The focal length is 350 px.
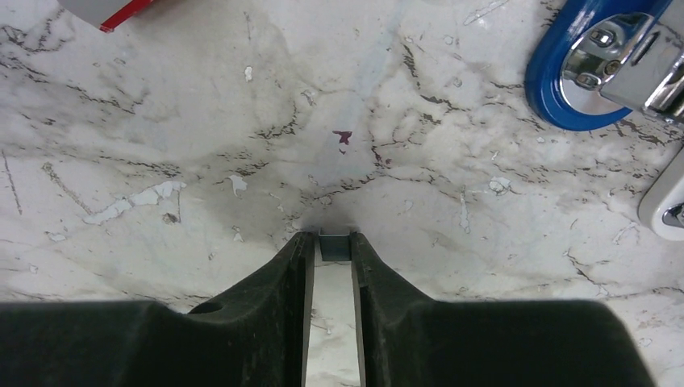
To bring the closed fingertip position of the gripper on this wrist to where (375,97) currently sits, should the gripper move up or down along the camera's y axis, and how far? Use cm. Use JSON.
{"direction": "up", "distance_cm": 5.2}

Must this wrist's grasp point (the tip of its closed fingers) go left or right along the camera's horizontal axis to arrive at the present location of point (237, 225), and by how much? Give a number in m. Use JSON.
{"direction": "left", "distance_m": 0.040}

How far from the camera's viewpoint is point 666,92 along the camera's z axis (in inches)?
3.08

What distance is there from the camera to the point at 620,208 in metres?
0.136

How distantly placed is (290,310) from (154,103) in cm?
8.6

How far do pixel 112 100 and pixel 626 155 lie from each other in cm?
18.5

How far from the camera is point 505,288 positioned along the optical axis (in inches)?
6.36

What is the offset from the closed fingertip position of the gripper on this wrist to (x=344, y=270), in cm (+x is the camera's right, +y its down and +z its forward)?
(0.5, 1.6, 1.2)

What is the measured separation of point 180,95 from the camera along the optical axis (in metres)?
0.121

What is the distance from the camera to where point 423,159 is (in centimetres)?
12.9

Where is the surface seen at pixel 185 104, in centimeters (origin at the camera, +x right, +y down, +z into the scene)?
(-5.6, -3.2, 12.3)

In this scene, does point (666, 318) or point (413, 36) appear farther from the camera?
point (666, 318)

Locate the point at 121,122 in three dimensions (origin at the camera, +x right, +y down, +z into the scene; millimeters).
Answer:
(-82, -27, 128)

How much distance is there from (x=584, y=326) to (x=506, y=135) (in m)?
0.102

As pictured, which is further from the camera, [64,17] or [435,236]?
[435,236]

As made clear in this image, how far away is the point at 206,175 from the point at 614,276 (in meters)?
0.181

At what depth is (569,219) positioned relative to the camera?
140mm

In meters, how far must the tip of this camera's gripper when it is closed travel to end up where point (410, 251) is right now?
0.035

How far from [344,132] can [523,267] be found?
10.1 cm

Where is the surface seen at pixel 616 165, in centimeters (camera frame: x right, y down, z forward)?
(9.9, -1.1, 12.6)

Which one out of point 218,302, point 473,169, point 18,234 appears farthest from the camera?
point 18,234

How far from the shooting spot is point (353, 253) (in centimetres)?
13.5

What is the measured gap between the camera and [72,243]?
16.1 cm

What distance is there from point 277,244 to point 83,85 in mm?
93

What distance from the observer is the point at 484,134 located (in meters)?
0.123

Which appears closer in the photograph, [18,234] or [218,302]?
[218,302]

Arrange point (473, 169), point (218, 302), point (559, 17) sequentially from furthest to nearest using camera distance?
1. point (473, 169)
2. point (559, 17)
3. point (218, 302)
